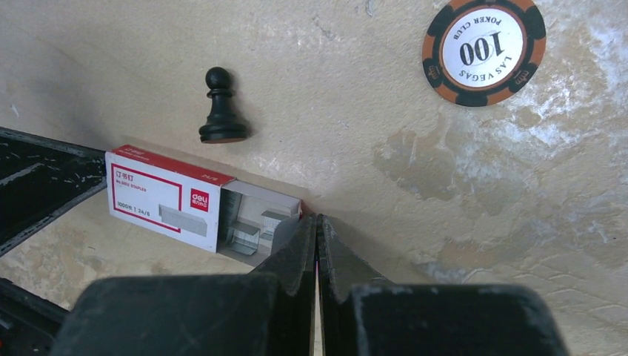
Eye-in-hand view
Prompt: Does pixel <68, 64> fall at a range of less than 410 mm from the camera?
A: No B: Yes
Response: B

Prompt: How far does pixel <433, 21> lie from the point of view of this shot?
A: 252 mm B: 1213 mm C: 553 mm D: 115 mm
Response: D

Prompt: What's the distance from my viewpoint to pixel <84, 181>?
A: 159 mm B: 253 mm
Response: A

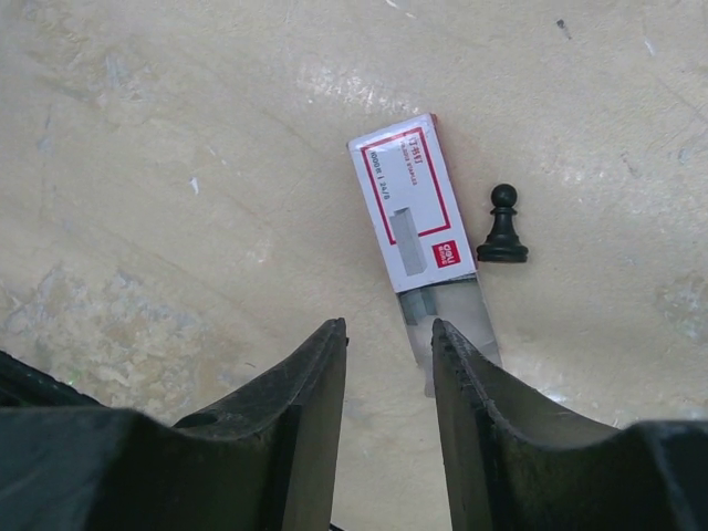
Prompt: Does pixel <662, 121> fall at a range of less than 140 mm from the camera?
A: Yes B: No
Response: B

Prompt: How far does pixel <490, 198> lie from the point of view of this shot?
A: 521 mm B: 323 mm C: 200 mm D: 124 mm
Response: C

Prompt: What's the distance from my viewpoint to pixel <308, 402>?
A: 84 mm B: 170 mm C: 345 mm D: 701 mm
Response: A

